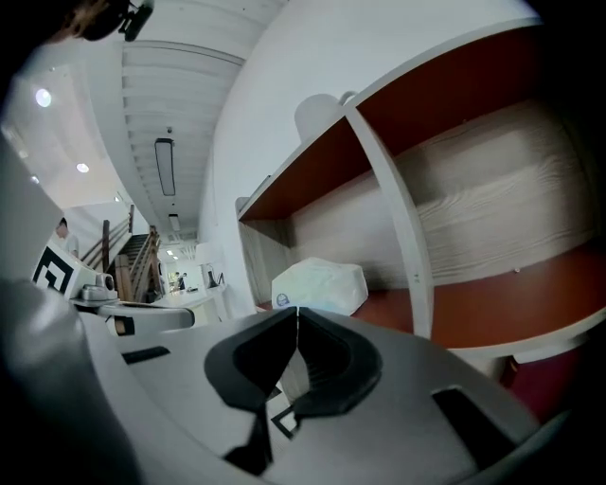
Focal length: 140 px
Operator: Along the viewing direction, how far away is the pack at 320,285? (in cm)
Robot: Around 17.3 cm.
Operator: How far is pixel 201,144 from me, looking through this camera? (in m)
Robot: Around 1.452 m.
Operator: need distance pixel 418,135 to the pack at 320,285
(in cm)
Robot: Around 23.9 cm.
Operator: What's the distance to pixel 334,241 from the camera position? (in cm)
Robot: Around 28.9 cm.
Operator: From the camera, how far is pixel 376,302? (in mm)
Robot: Around 181 mm.
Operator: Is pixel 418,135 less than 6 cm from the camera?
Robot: No.
